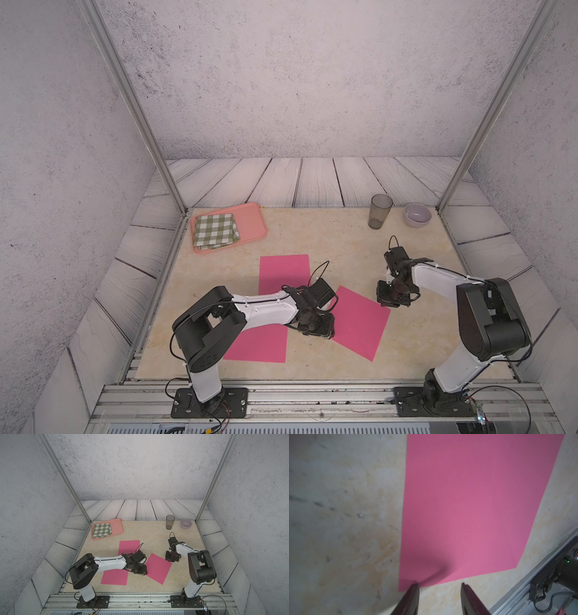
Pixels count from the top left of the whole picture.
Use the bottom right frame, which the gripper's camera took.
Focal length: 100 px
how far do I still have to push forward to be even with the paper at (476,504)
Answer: Approx. 3.2 cm.
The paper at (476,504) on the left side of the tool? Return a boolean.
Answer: False
